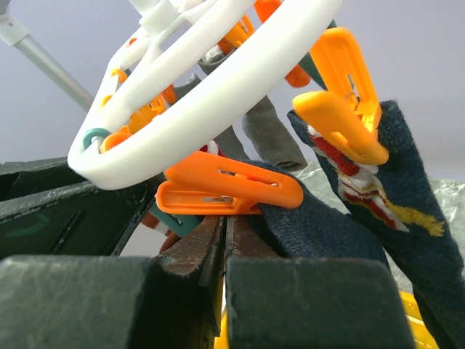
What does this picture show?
A close-up of a white hanging rack with orange clips holding dark fabric items, with a dark gripper reaching in from below.
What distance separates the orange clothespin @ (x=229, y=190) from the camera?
Around 103 millimeters.
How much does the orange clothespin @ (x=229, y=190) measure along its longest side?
I'd guess 56 millimeters.
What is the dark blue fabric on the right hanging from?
It is hanging from an orange clip below a white plastic rack.
